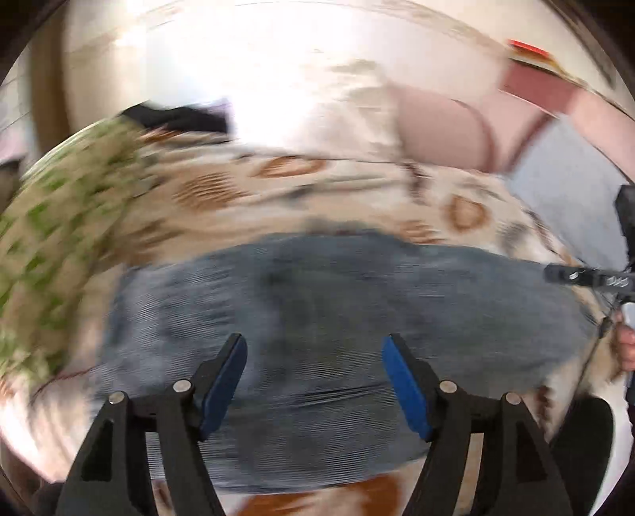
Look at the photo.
how far away is the surface at column 220, row 268 from the camera in this shot
A. 356mm
B. 48mm
C. 182mm
D. 94mm
C. 182mm

The folded blue jeans located at column 337, row 318 — depth?
A. 414mm
B. 196mm
B. 196mm

Please give distance of the patterned bedspread located at column 278, row 191 from the folded blue jeans located at column 337, row 318.
A. 127mm
B. 256mm
C. 63mm
B. 256mm

Depth reading at the surface at column 259, row 302?
A. 178mm
B. 343mm
A. 178mm

Work out how far the surface at column 281, row 339 is from the camera's viewpoint.
A. 170mm
B. 343mm
A. 170mm

Give me the range from the camera to the patterned bedspread located at column 278, row 191.
A. 183mm
B. 373mm
C. 44mm
D. 90mm
B. 373mm

